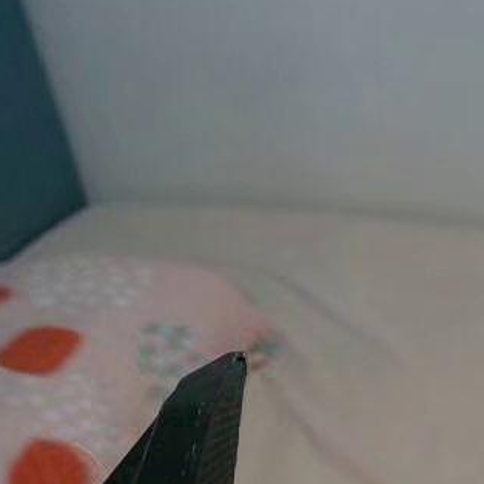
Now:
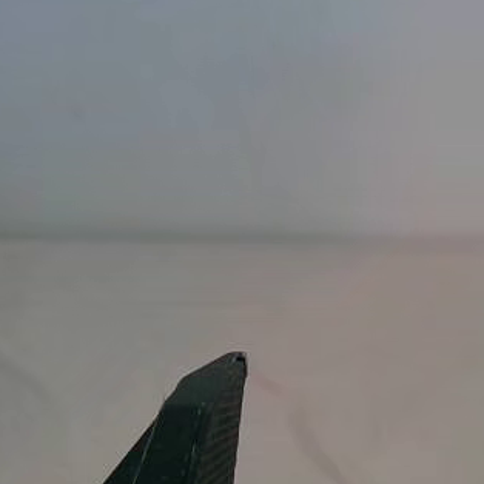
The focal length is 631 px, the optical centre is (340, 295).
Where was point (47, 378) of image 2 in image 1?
[380, 339]
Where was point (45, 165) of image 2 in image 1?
[362, 149]
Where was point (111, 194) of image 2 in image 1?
[417, 180]
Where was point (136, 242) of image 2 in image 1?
[433, 226]
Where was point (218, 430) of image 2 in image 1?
on the gripper
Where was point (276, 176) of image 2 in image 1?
out of view
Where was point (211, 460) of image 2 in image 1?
on the gripper
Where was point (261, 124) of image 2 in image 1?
out of view
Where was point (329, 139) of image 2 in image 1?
out of view
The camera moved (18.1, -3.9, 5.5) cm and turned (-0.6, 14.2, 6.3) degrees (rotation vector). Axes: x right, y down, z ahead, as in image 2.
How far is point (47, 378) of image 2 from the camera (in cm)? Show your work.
In image 1: (380, 339)
Lens distortion: small
With the camera's turn undone = (380, 339) rotated by (0.6, -14.2, -6.3) degrees = (227, 337)
Parallax in x = 227 - 47 = 180 px
Pixels from centre = 227 - 340 = -113 px
Depth = (focal length * move right - pixels from centre * move ahead) / parallax = (631 * 18.1 - (-113) * 5.5) / 180 = (11421.1 - (-621.5)) / 180 = 12042.6 / 180 = 66.9 cm
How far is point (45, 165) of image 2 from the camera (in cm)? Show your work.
In image 1: (362, 149)
Lens distortion: small
With the camera's turn undone = (362, 149) rotated by (0.6, -14.2, -6.3) degrees = (186, 145)
Parallax in x = 186 - 45 = 141 px
Pixels from centre = 186 - 340 = -154 px
Depth = (focal length * move right - pixels from centre * move ahead) / parallax = (631 * 18.1 - (-154) * 5.5) / 141 = (11421.1 - (-847)) / 141 = 12268.1 / 141 = 87.0 cm
